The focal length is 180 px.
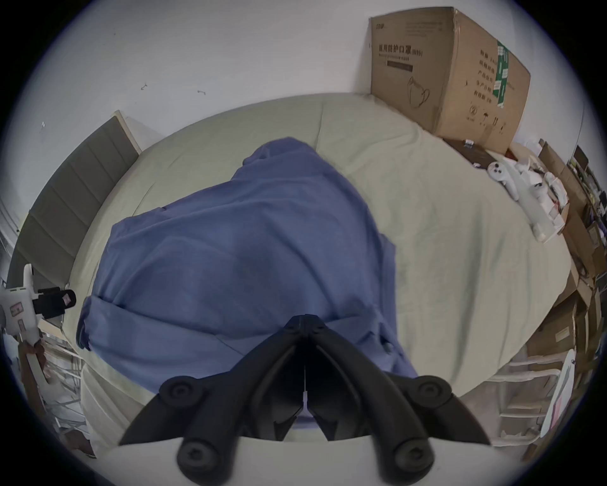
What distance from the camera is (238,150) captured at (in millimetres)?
416

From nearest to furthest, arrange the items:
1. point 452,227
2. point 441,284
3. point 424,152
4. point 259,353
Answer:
1. point 259,353
2. point 441,284
3. point 452,227
4. point 424,152

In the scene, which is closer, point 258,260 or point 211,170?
point 258,260

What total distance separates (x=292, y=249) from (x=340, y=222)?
0.076 m

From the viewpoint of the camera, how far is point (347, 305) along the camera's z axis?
182 millimetres

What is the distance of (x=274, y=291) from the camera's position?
201 mm

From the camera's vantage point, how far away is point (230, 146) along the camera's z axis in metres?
0.440

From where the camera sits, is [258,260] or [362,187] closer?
[258,260]

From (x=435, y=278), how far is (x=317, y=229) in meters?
0.174

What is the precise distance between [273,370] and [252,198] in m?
0.257

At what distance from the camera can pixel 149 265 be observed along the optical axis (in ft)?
0.768

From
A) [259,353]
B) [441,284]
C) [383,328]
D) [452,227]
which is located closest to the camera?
[259,353]

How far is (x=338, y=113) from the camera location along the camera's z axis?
0.514m

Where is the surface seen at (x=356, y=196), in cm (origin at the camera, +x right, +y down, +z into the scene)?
(8.3, -7.3, 26.6)

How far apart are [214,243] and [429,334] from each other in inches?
12.15

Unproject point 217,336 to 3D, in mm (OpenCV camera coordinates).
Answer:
(-101, 110, 178)

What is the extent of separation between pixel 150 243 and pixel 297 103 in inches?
30.23

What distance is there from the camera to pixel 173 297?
20.5cm

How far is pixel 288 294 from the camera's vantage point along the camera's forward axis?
19.6 centimetres

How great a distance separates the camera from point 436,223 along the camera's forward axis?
237 millimetres

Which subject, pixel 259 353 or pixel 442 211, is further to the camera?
pixel 442 211

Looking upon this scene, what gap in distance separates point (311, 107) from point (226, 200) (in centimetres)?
57.0

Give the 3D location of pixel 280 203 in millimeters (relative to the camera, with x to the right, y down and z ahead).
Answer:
(-34, -59, 261)
